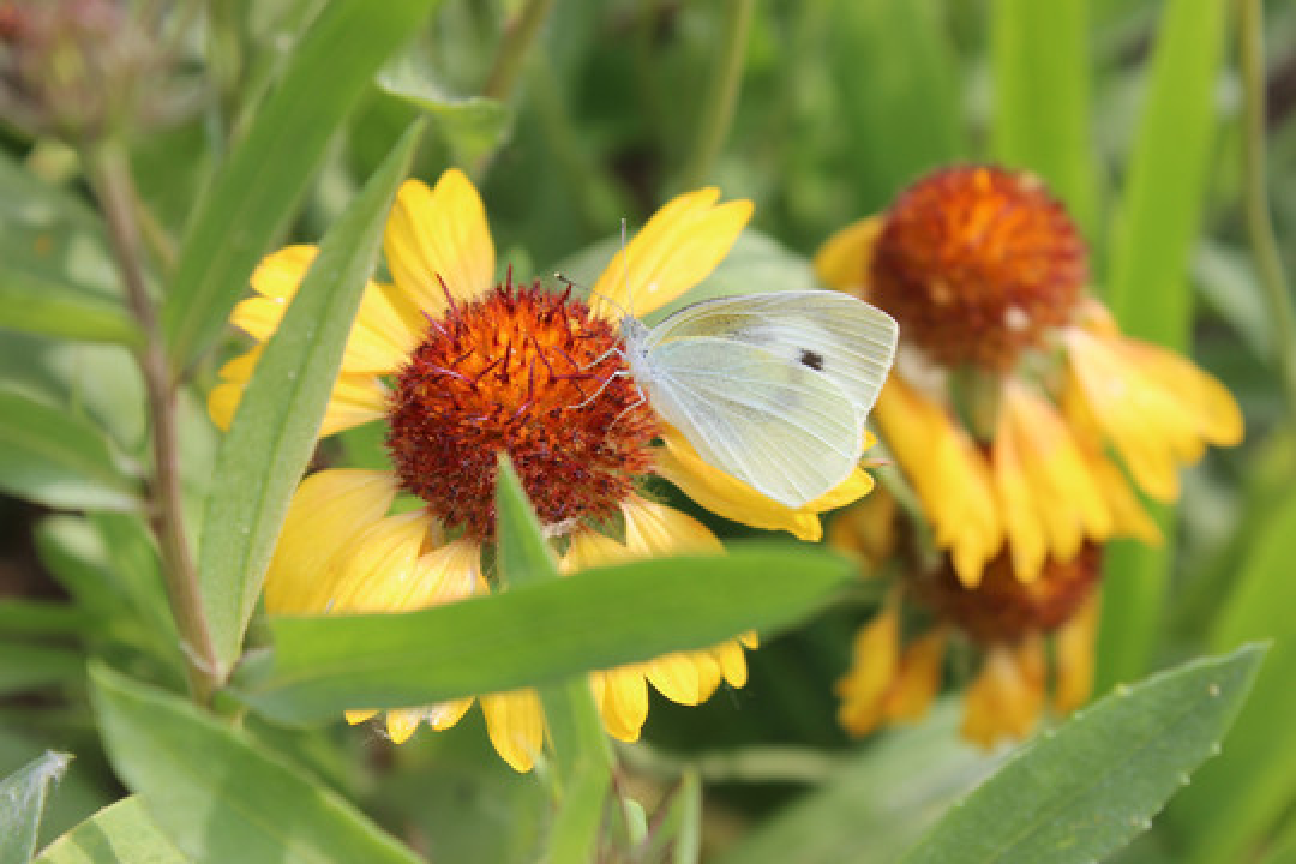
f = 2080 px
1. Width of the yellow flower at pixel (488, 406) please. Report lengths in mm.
59 mm
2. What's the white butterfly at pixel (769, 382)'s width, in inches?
1.1 in
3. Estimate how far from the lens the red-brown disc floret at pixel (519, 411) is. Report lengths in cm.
20.8 cm
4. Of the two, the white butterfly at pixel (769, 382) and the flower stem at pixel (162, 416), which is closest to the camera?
The flower stem
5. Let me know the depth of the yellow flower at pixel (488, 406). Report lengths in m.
0.209 m
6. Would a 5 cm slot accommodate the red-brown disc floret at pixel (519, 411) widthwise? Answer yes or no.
Yes
